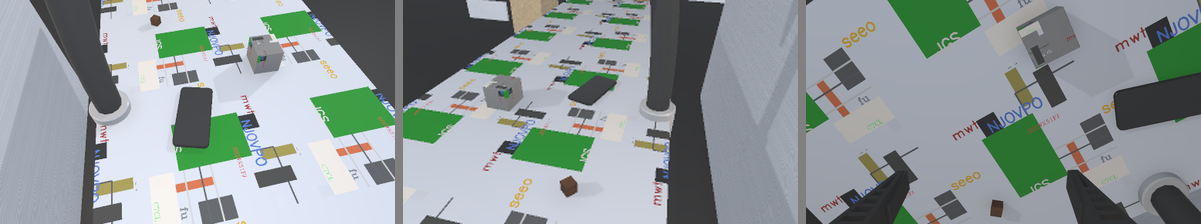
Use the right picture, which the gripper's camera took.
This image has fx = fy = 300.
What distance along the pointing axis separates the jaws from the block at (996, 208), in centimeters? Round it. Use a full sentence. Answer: Looking down the gripper's axis, the fingertips are behind the block at (996, 208) by 31 centimeters.
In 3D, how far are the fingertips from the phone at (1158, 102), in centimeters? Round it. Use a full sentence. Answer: The phone at (1158, 102) sits 44 centimeters from the gripper's fingertips.
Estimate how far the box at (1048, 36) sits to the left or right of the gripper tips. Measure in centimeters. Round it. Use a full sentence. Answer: The sideways correction needed to align the end effector with the box at (1048, 36) is 7 centimeters to the right.
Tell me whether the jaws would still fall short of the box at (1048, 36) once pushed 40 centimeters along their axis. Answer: no
